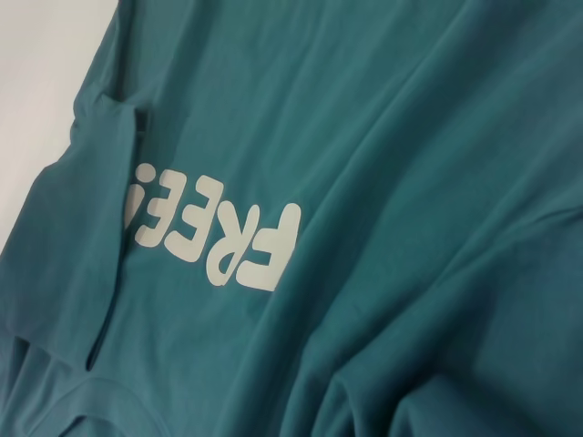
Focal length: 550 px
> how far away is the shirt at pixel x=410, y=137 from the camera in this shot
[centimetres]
I'd say 25.8 centimetres.
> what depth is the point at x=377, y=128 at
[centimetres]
Depth: 27.2 centimetres.
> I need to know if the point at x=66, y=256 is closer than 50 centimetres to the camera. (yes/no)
yes
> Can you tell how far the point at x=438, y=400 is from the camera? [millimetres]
The point at x=438, y=400 sits about 210 millimetres away.
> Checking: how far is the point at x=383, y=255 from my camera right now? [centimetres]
It's about 24.9 centimetres away.
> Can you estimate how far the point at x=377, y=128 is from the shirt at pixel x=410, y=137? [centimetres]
Looks like 2.0 centimetres.
